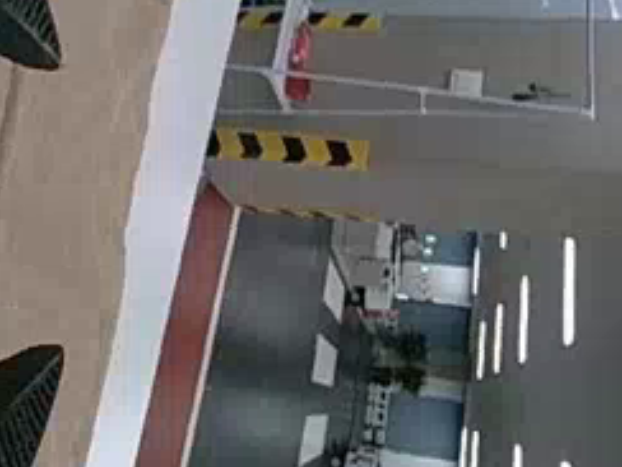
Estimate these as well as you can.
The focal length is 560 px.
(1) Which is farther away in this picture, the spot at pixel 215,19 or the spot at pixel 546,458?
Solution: The spot at pixel 546,458.
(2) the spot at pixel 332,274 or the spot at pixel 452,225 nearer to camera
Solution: The spot at pixel 452,225.
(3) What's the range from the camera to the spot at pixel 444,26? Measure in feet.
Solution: About 7.7ft.
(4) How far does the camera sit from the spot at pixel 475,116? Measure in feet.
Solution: About 7.1ft.
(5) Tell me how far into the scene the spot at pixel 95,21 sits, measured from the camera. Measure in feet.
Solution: About 1.2ft.
